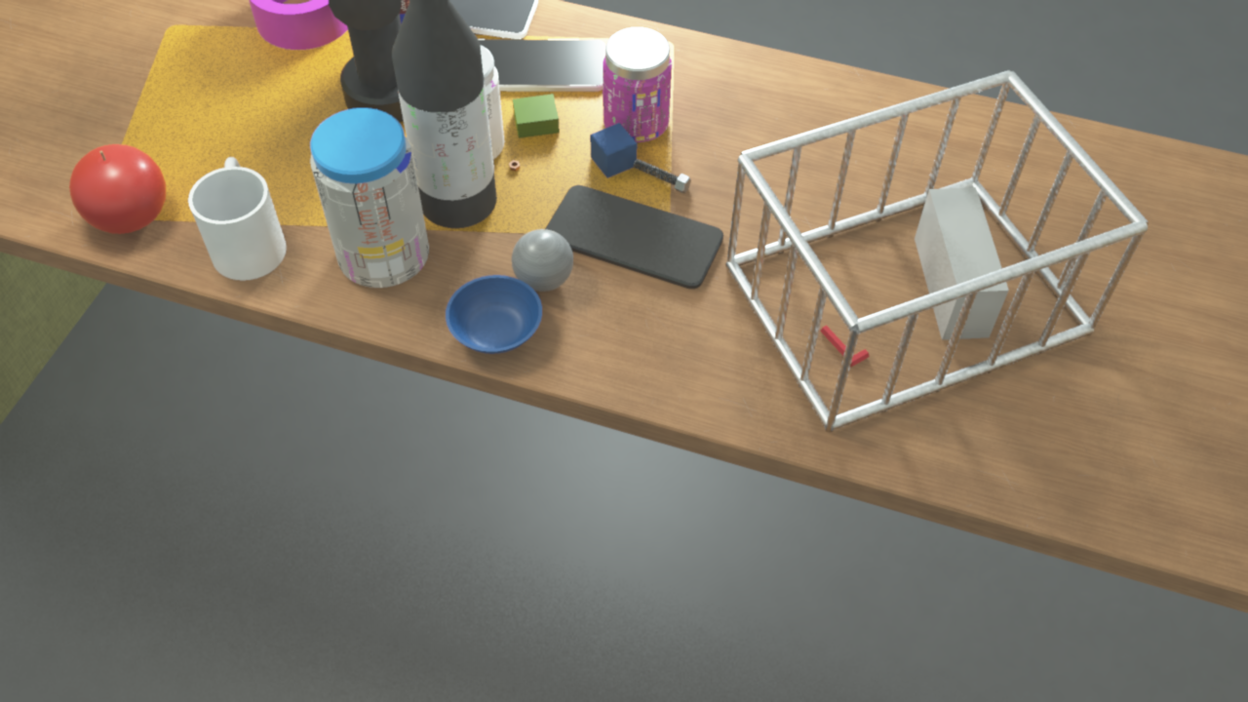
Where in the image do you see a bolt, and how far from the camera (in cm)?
[664, 175], 121.7 cm

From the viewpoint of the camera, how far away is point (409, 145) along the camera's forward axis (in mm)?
1066

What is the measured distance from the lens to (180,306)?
1.906 metres

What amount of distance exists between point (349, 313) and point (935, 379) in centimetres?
52.7

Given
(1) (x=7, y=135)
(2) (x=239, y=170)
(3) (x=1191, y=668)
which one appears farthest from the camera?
(3) (x=1191, y=668)

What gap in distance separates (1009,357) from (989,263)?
8.5 centimetres

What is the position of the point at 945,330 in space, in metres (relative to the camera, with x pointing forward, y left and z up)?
(1.104, -0.287, 0.019)

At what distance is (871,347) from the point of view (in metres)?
1.110

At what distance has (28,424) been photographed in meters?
1.778

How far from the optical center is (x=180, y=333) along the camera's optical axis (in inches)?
73.82

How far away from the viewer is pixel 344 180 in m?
1.029

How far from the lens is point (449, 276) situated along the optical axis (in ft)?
3.787

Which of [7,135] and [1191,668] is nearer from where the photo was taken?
[7,135]

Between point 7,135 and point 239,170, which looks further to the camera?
point 7,135

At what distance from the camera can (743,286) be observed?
3.725 feet

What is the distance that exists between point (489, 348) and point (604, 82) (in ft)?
1.001

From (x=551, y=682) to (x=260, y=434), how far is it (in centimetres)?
56.3

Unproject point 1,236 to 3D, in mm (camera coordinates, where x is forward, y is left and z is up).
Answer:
(1180, 594, 109)

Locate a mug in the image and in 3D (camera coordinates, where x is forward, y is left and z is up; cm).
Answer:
[246, 236], at (110.6, 33.8, 10.2)
